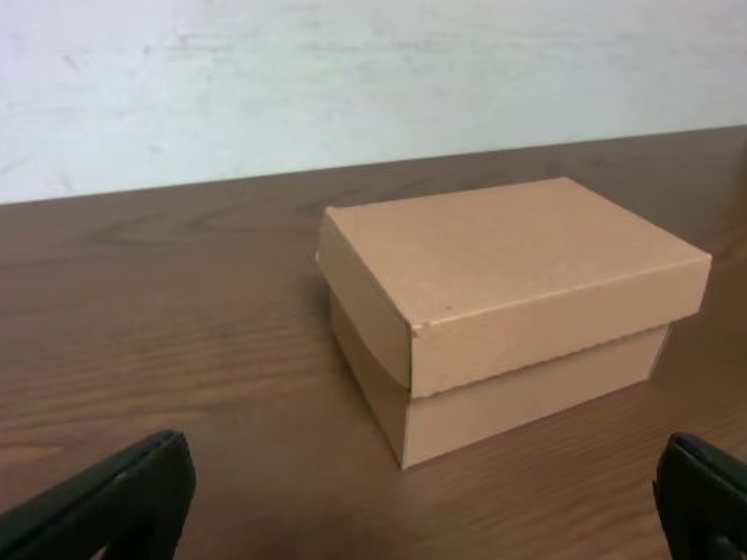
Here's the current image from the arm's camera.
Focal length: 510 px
[request] Which way must you shift to be aligned with the box at pixel (x=512, y=288): left or right?
[reply] Right.
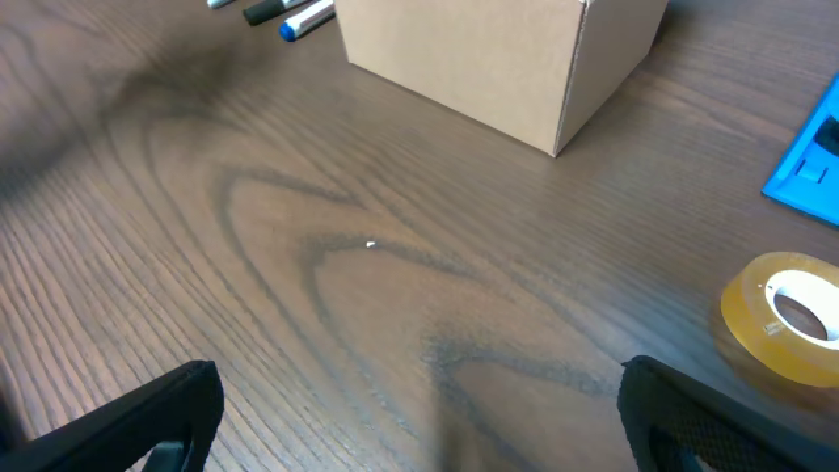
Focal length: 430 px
[request] Which way must you shift to be aligned with the blue marker at pixel (x=302, y=24): left or right?
[reply] Left.
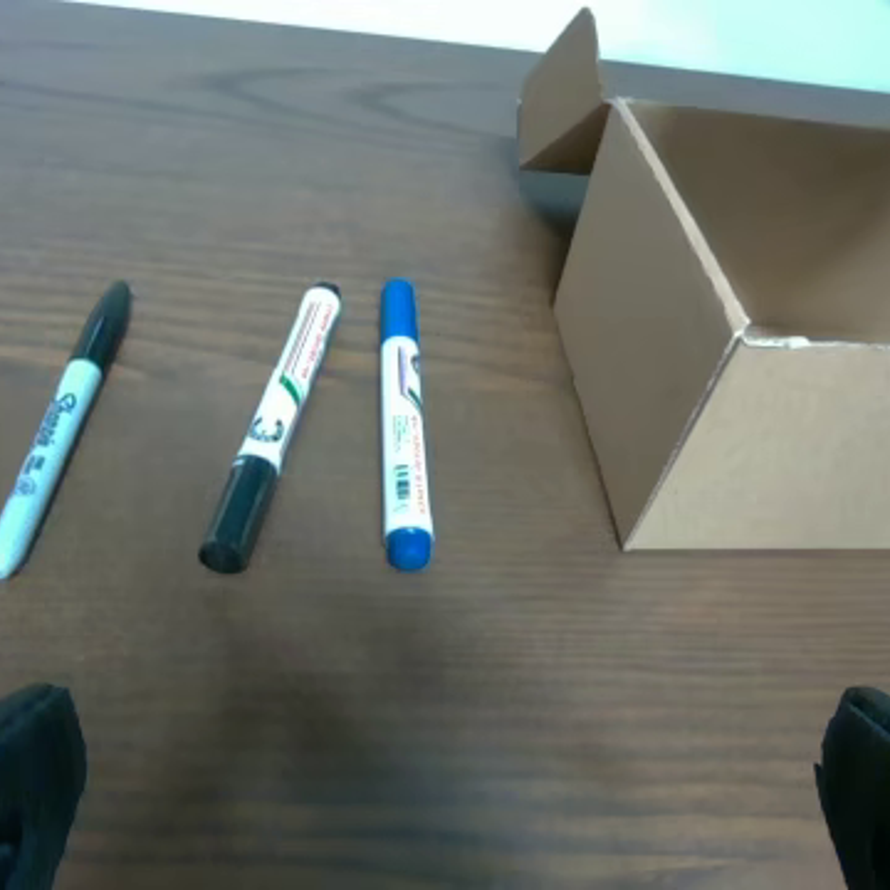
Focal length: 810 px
[request] Which way must you shift to be aligned with the blue marker at pixel (x=409, y=520): left or right?
[reply] Left.
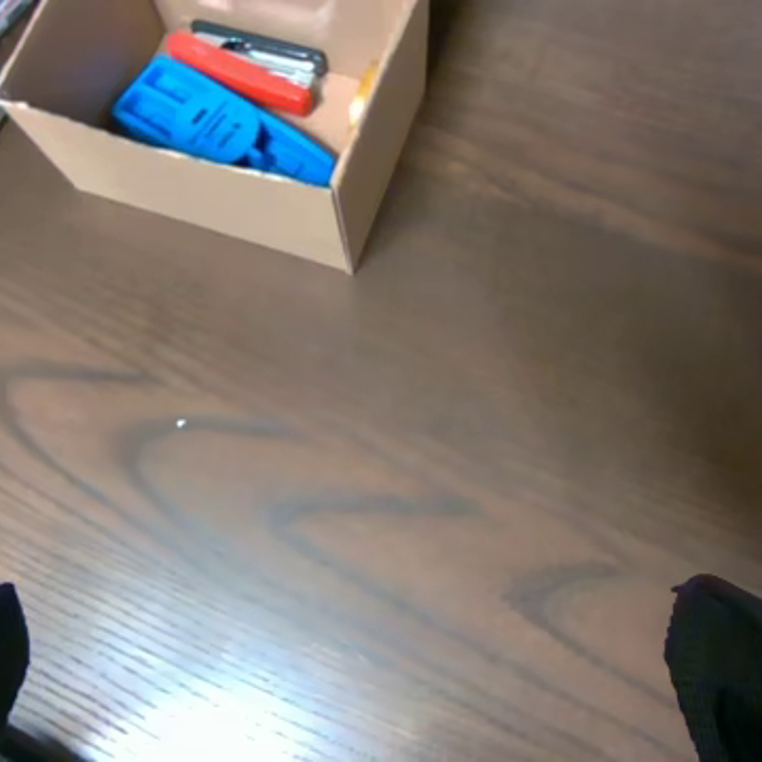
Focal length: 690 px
[request] Which way must you shift to be aligned with the box at pixel (x=94, y=39): left or right?
[reply] Left.
